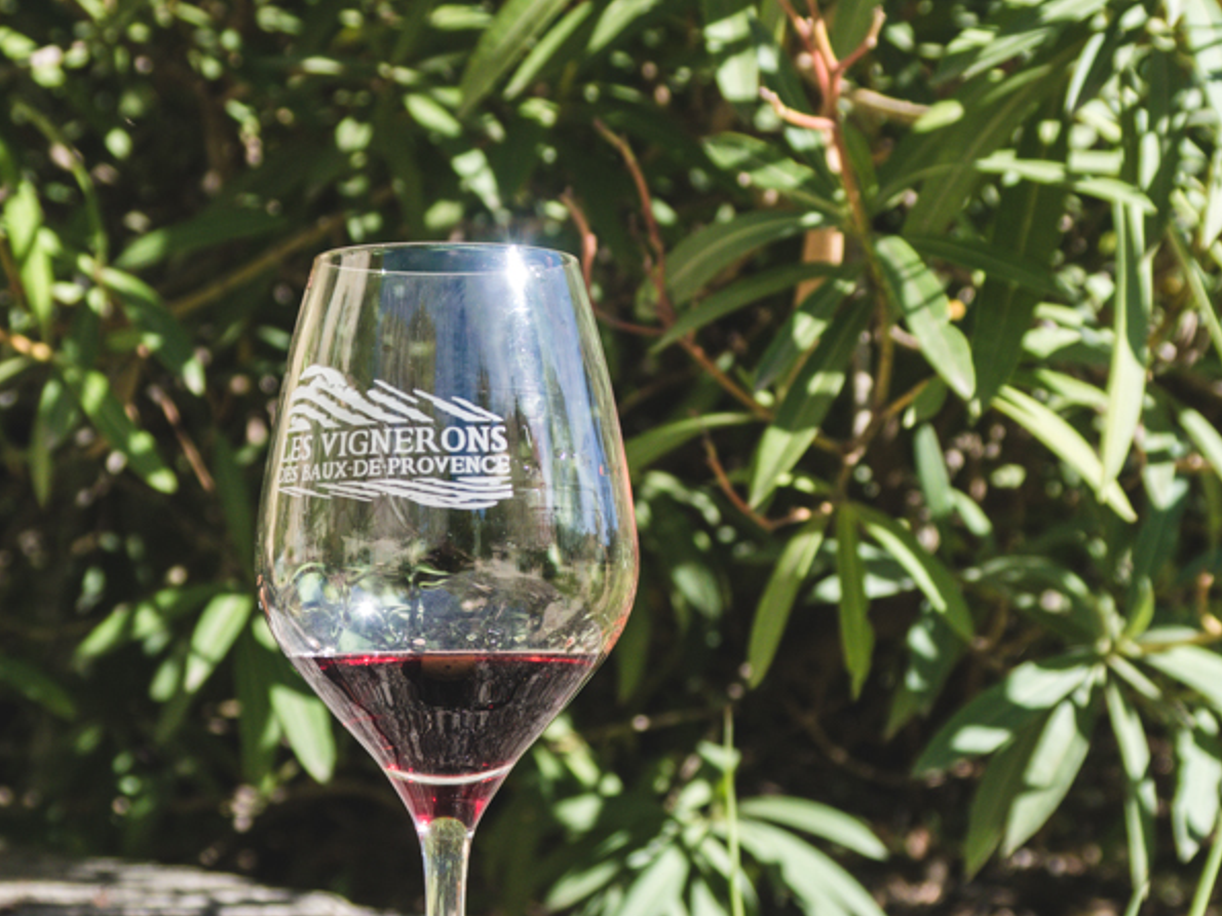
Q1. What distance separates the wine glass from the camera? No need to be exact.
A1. 515 millimetres.

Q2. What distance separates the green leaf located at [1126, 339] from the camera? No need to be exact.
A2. 879 millimetres.

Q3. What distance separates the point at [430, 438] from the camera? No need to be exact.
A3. 516 millimetres.

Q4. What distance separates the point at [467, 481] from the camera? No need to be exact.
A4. 515 millimetres.

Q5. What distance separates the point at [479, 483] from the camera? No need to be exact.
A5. 515 millimetres.

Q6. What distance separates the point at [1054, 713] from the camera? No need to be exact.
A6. 1014 millimetres.

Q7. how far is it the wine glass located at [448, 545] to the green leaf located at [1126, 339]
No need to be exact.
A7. 416 millimetres.

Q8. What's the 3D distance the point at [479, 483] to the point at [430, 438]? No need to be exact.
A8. 13 millimetres.

